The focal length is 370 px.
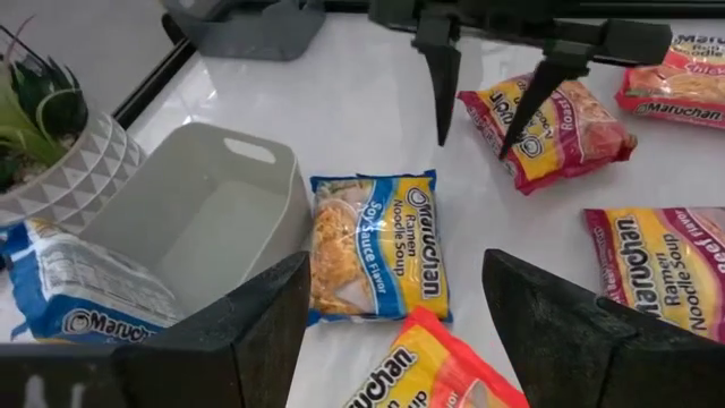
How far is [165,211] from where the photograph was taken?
34.4 centimetres

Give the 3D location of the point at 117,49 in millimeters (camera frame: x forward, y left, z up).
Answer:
(2380, 1629, 1035)

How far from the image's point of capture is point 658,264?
0.813ft

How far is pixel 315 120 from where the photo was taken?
1.427ft

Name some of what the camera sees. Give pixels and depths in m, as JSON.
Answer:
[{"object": "orange packet", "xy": [436, 363], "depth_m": 0.242}]

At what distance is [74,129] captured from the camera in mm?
284

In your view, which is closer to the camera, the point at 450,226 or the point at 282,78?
the point at 450,226

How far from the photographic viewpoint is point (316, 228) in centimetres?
30.6

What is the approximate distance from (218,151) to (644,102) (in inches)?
15.94

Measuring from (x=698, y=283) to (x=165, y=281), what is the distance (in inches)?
16.33

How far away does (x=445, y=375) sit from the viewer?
237 millimetres

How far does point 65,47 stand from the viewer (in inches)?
98.47

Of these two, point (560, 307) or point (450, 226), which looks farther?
point (450, 226)

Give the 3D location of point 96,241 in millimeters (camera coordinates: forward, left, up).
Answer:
(294, 218, -28)

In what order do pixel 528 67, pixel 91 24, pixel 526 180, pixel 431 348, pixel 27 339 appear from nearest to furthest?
pixel 27 339 < pixel 431 348 < pixel 526 180 < pixel 528 67 < pixel 91 24

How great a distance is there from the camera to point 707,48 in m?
0.353

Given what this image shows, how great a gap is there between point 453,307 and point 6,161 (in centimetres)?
34.8

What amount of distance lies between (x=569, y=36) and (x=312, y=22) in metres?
0.393
